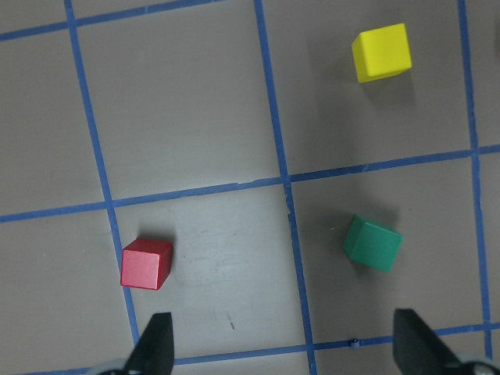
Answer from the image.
From the yellow cube at 380,50, the jaws are off to the left as seen in the photo.
Answer: to be horizontally centred in the photo, the red block at 146,258 moves right.
Vertical direction in the photo, the yellow cube at 380,50 to the red block at 146,258: down.
